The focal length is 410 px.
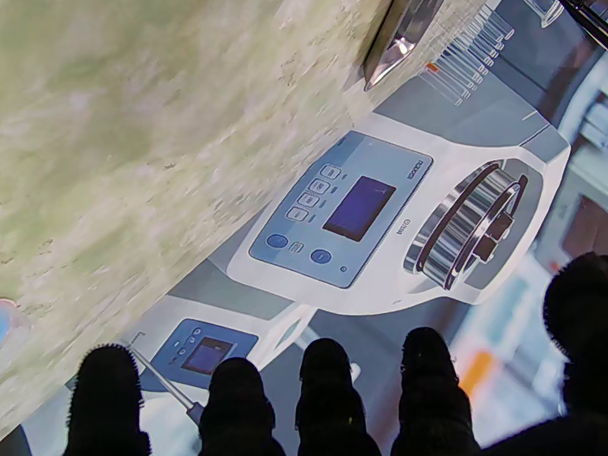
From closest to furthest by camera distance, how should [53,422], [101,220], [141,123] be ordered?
[141,123] < [101,220] < [53,422]

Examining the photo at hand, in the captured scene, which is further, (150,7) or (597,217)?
(597,217)

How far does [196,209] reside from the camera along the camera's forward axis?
387 mm

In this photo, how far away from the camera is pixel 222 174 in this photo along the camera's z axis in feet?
1.228

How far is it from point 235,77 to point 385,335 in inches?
17.83

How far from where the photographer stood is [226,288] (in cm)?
58.8

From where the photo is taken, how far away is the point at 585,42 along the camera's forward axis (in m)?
1.027

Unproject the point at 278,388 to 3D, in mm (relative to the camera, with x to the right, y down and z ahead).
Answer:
(-33, 213, 542)

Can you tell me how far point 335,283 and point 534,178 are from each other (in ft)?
1.671

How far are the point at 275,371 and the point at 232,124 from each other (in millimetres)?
360

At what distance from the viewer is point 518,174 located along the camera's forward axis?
81.7 centimetres

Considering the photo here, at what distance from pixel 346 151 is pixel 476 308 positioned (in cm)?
34.9

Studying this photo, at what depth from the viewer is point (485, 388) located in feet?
1.953

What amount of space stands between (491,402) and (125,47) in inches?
25.16

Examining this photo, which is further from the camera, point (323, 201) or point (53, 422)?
point (323, 201)

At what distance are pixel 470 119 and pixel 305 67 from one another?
0.634 metres

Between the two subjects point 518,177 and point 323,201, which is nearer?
point 323,201

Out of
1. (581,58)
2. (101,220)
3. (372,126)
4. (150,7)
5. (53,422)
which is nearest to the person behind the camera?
(150,7)

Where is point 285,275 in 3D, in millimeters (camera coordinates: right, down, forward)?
(-26, 71, 613)

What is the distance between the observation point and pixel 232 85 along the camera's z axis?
27.2 cm

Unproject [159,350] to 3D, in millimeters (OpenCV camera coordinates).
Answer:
(-185, 159, 540)

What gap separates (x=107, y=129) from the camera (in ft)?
0.681

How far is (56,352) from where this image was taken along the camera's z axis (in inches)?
14.69
